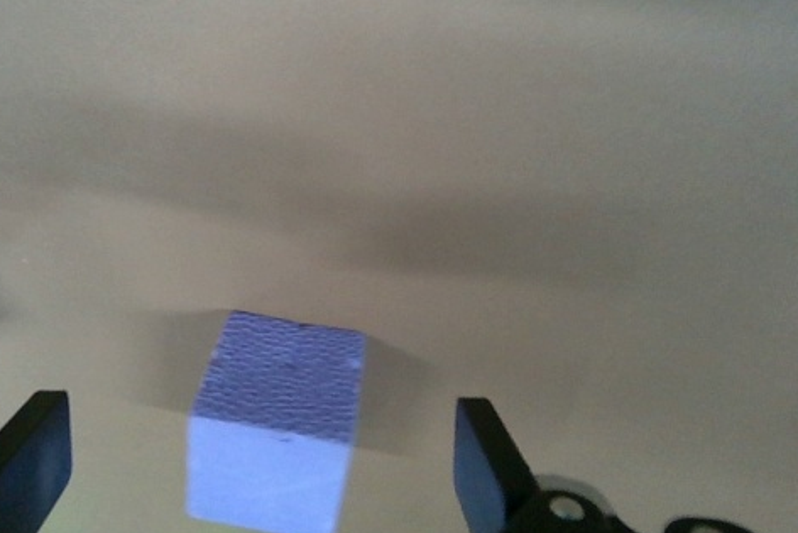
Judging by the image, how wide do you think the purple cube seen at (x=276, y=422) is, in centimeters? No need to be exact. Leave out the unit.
6
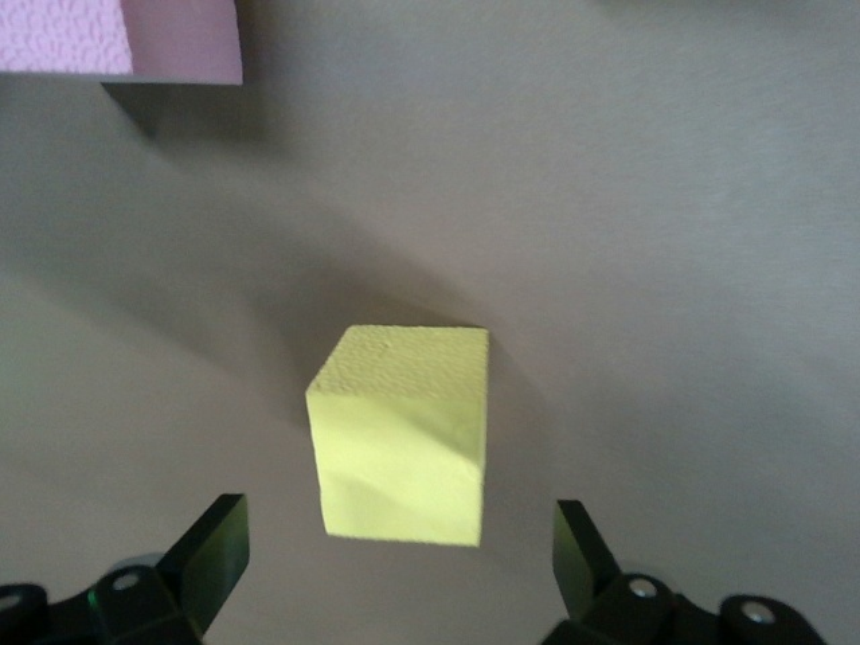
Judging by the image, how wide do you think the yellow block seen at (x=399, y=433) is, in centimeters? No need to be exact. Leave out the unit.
6
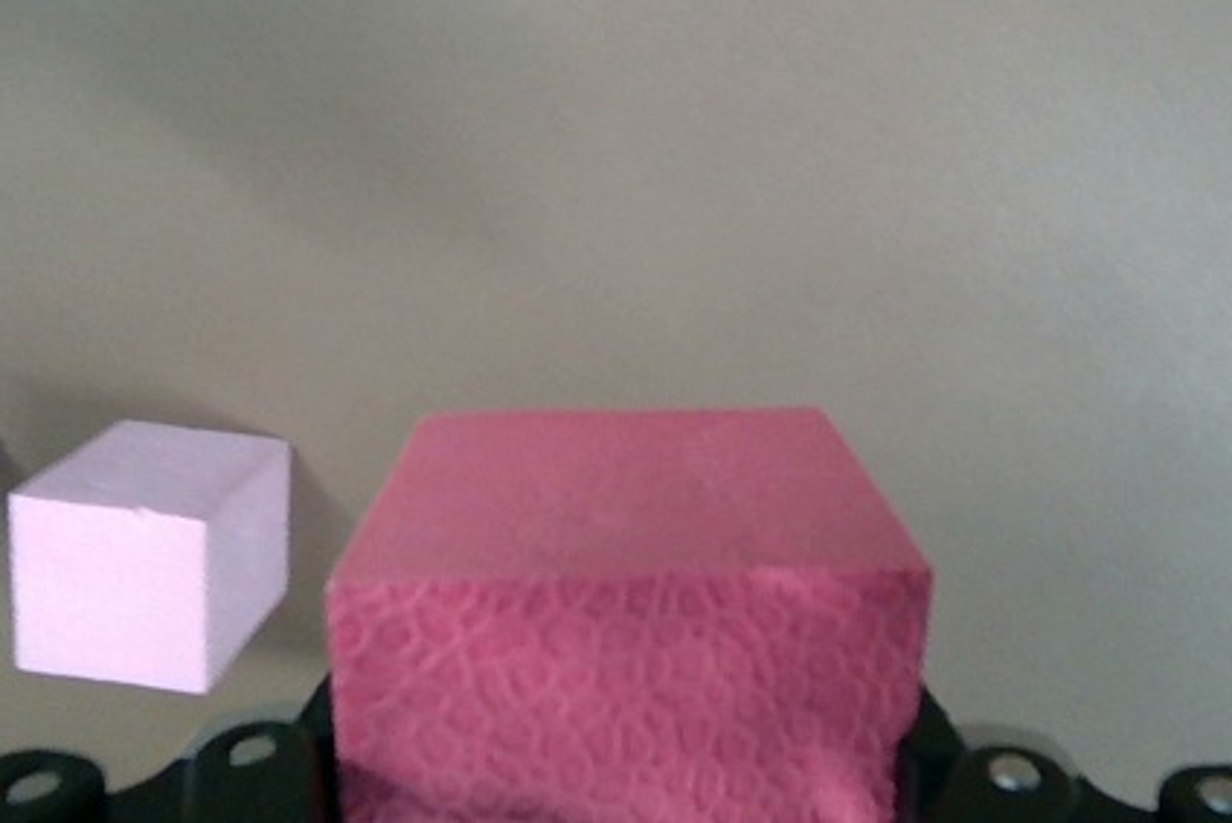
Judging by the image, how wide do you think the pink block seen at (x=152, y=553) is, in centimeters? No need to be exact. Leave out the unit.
9
